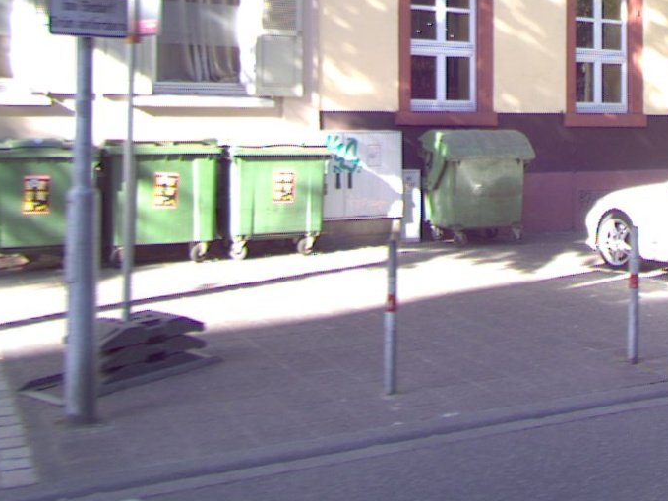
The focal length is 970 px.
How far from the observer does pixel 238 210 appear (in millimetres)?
11511

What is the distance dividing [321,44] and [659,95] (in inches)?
225

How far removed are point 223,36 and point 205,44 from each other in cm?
30

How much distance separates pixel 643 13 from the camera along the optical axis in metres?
14.4

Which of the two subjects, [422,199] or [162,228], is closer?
[162,228]

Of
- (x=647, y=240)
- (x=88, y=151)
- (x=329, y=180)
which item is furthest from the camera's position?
(x=329, y=180)

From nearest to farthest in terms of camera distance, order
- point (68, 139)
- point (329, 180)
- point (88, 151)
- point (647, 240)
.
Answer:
point (647, 240), point (88, 151), point (68, 139), point (329, 180)

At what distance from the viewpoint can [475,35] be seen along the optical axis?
43.8ft

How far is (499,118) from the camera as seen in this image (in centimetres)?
1362

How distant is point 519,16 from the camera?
13.6m

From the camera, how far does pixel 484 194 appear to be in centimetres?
1240

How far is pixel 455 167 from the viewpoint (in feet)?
40.1

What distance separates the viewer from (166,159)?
1116 cm

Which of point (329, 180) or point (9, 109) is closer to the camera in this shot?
point (9, 109)

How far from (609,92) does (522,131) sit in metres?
2.11

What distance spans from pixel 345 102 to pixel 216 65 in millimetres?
1681

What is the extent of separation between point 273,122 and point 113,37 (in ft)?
23.0

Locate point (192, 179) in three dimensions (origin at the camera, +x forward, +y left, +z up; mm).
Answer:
(11305, 1553, 781)

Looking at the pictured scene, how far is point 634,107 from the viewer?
1447 centimetres

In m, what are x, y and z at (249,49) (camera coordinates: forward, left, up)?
(12.18, 1.03, 2.39)

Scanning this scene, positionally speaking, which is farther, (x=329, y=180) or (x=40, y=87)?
(x=329, y=180)

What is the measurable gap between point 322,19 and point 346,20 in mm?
355

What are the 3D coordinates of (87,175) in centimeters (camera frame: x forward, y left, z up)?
(1085, 256, 80)
